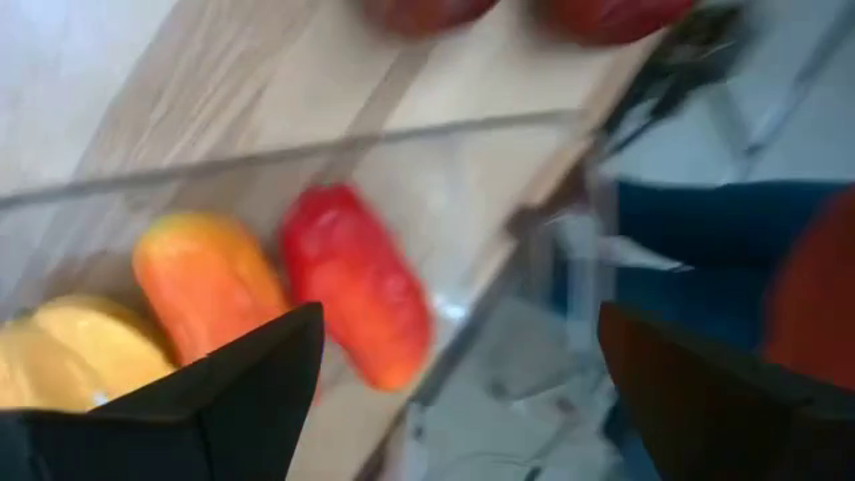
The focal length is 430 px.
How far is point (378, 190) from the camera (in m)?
0.249
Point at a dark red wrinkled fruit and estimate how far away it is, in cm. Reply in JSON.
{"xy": [601, 22], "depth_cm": 21.9}
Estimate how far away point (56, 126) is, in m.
0.179
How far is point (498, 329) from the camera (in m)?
0.326
